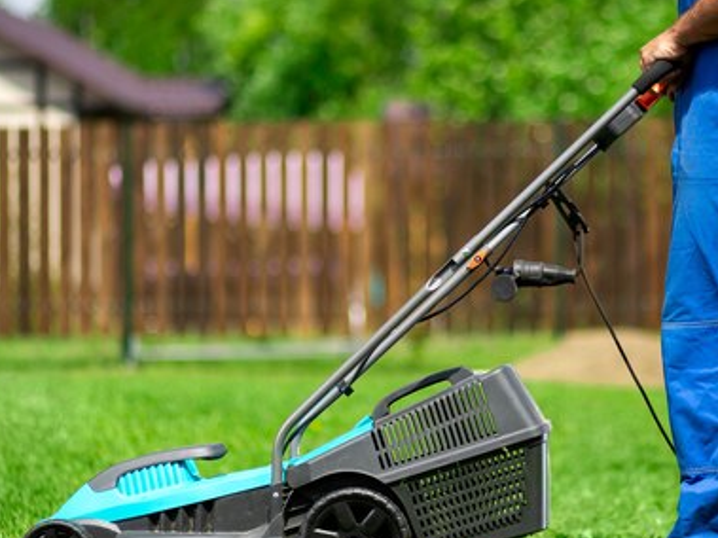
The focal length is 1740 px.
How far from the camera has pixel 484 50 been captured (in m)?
34.8

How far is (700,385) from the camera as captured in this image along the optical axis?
13.7 ft

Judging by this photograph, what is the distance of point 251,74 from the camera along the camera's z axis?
50.8 meters

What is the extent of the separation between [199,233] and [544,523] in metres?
9.83

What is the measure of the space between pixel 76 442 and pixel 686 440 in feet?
13.0

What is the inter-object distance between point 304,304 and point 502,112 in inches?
666

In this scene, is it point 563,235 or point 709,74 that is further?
point 563,235

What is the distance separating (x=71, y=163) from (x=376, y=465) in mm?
10189

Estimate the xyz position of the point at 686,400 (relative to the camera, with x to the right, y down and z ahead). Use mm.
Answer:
(792, 319, 4181)

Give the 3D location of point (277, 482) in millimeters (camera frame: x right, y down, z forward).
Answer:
(-205, 536, 4401)

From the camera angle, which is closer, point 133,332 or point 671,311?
point 671,311

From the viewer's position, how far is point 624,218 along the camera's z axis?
546 inches

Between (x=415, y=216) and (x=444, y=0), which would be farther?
(x=444, y=0)

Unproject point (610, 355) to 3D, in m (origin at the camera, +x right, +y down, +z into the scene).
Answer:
(1.83, 0.63, 12.60)

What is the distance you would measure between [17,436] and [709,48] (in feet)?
14.2

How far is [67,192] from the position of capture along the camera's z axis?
1419cm

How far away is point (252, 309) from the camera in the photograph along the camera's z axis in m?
13.9

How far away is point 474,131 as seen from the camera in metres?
13.9

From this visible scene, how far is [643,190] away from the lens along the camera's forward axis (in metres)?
13.9

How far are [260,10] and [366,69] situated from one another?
16.0 feet

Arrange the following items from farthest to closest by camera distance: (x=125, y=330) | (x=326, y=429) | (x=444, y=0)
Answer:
(x=444, y=0), (x=125, y=330), (x=326, y=429)

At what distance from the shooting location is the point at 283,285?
544 inches

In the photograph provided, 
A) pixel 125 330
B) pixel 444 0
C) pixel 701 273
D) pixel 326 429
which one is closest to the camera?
pixel 701 273
